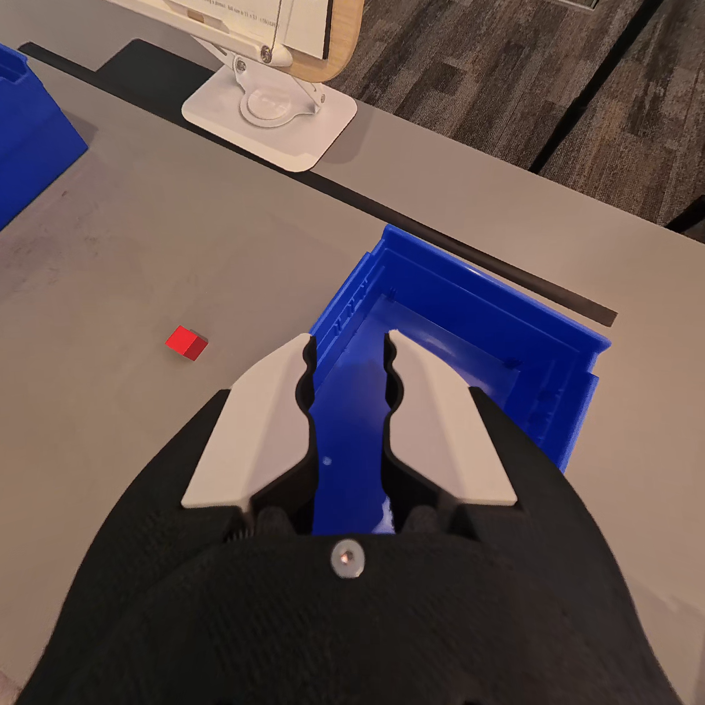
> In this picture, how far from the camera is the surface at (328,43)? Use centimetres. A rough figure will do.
26 centimetres
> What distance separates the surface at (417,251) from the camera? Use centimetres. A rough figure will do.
27 centimetres
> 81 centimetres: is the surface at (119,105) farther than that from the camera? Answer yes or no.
no
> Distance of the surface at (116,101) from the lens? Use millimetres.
443 millimetres
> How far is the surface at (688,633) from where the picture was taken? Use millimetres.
271 millimetres
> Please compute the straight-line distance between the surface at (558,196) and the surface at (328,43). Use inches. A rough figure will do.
14 inches
